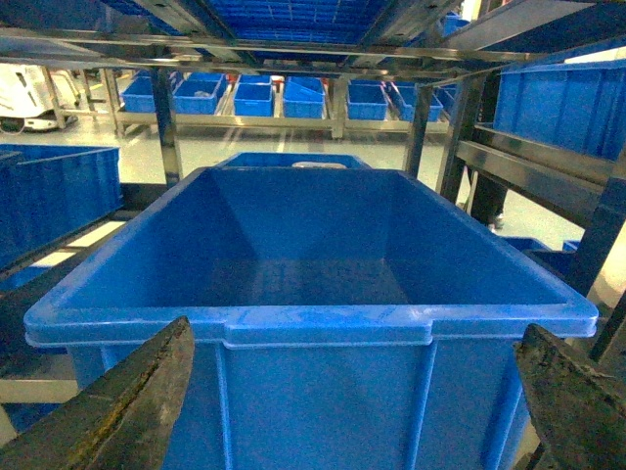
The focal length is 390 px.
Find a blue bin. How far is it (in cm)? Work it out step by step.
Position in the image: (313, 324)
Edges: (26, 311), (597, 311)
Size in pixels = 597 − 26 = 571 px
Actual size ≈ 35.2 cm
Distance from the camera = focal length × actual size ÷ size in pixels = 390 × 35.2 ÷ 571 = 24.0 cm
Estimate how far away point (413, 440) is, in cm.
27.4
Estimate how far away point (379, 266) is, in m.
0.710
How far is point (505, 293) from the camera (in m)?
0.330
